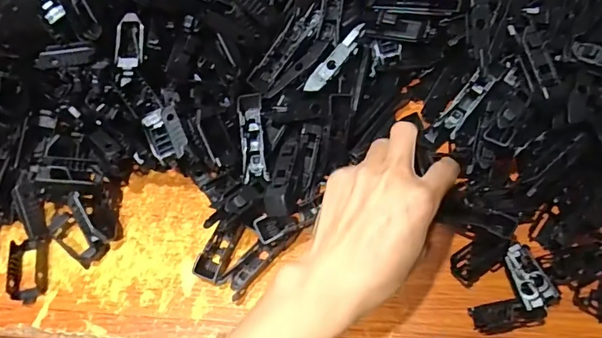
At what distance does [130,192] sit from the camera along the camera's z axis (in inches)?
15.06

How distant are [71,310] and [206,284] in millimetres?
98

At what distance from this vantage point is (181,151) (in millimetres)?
339

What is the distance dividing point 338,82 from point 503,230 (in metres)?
0.161

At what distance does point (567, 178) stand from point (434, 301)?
0.429 ft

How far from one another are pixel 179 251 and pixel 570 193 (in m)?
0.288

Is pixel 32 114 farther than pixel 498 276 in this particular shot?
Yes

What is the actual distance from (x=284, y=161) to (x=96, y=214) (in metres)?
0.157

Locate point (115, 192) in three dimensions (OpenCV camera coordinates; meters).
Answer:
(-0.153, 0.019, 0.383)

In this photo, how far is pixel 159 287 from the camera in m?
0.340

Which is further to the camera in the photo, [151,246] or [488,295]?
[151,246]

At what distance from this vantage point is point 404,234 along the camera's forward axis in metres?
0.261

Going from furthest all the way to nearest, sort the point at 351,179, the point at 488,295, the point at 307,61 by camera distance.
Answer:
the point at 307,61, the point at 488,295, the point at 351,179

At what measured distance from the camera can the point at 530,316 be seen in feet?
0.966

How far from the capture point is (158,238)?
36.0 cm

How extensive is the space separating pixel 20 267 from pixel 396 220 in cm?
28.4

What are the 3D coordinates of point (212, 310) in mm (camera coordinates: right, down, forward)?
(-62, 100, 329)

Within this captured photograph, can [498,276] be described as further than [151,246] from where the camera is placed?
No

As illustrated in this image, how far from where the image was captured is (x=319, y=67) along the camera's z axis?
356 mm

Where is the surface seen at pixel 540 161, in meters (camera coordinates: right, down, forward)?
(0.172, -0.006, 0.335)

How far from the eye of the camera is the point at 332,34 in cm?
36.5

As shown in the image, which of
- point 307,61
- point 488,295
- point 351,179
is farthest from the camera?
point 307,61

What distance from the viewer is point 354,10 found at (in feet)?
1.233
